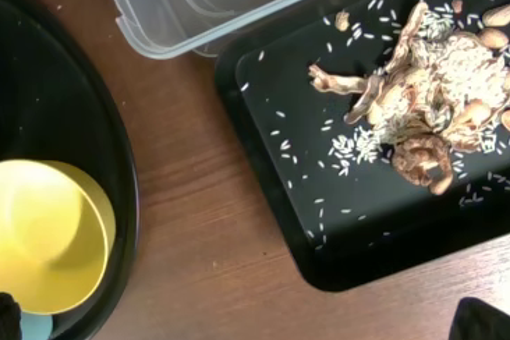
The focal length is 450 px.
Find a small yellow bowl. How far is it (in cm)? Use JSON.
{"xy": [34, 209], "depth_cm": 37.0}
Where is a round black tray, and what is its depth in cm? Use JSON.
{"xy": [59, 121], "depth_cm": 35.4}
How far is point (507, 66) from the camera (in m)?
0.30
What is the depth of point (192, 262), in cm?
37.0
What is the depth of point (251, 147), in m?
0.33
